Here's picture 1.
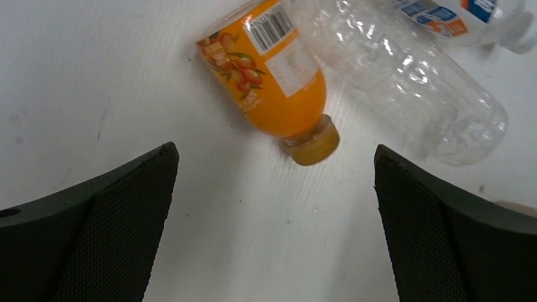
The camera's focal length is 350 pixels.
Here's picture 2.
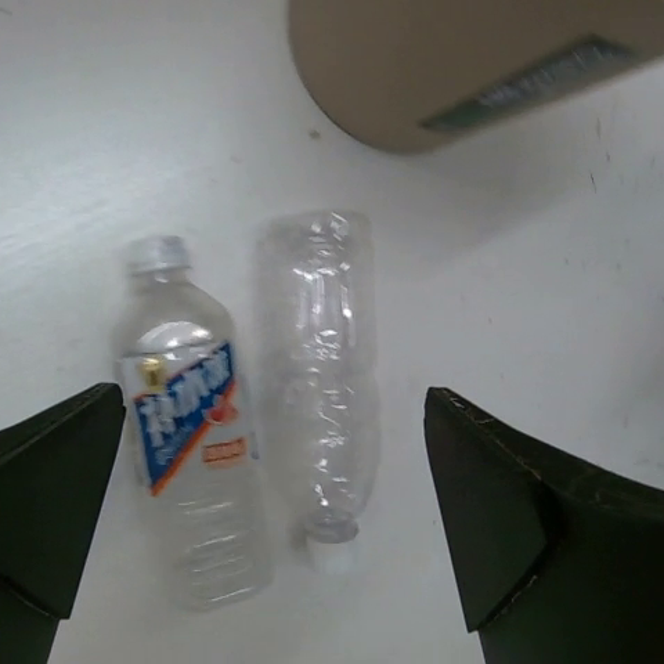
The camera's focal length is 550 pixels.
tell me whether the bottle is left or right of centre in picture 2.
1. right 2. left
2
